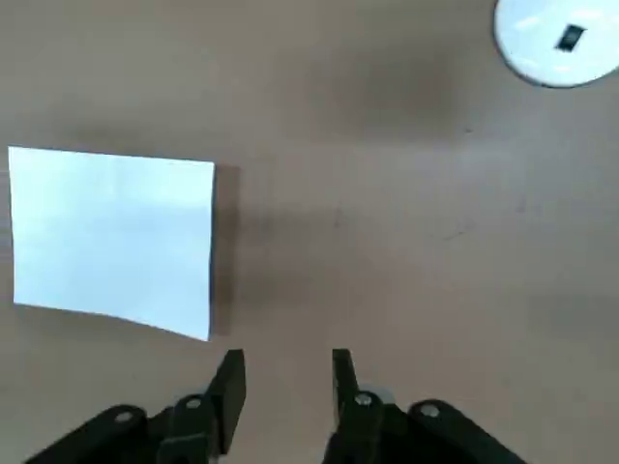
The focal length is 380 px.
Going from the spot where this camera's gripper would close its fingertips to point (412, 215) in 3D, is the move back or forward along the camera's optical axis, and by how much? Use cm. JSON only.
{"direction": "forward", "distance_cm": 25.4}

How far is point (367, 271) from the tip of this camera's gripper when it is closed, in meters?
0.280

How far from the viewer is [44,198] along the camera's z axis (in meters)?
0.480

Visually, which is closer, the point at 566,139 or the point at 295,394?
the point at 566,139

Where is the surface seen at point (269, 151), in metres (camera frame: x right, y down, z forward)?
(-0.047, -0.094, 0.429)

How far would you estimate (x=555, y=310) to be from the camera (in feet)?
1.300

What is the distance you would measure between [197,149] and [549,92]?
1.255ft

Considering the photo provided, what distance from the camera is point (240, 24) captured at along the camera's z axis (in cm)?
41.6

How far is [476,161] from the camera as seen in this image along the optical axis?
15.41 inches

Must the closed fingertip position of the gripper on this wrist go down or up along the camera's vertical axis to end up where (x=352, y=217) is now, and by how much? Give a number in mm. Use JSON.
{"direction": "up", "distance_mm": 73}

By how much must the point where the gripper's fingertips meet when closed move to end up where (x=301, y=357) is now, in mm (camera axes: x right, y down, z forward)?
(-3, 95, 296)

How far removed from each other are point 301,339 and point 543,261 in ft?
0.921

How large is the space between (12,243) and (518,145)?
63.4cm

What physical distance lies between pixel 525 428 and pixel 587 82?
1.222ft

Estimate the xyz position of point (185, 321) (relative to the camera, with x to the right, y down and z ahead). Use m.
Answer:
(-0.158, 0.110, 0.469)

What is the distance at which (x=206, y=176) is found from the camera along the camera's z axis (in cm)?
43.8

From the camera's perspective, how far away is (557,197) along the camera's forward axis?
0.382 m

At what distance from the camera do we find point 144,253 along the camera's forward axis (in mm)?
468

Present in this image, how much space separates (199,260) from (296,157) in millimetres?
171

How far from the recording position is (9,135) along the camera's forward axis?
483mm

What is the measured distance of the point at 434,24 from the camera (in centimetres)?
38.1

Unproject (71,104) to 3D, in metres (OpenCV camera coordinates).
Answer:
(-0.300, -0.161, 0.464)

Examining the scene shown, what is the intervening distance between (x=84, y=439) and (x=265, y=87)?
391 millimetres

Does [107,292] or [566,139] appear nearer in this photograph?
[566,139]
